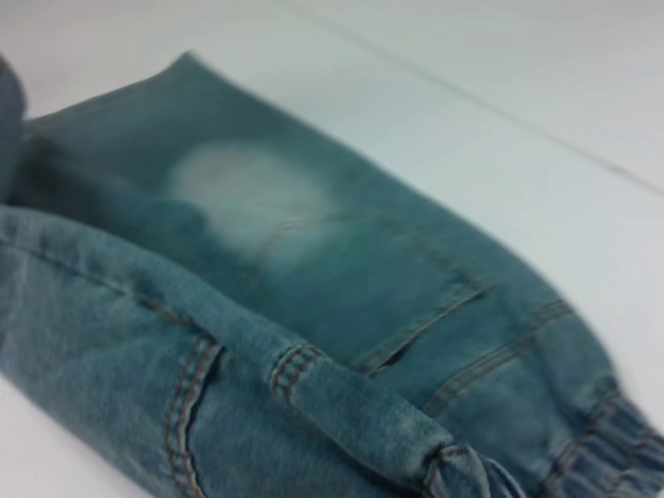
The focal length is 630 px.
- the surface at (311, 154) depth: 18.7 inches
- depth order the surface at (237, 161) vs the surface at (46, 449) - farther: The surface at (237, 161)
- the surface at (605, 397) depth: 12.4 inches
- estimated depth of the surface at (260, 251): 15.7 inches
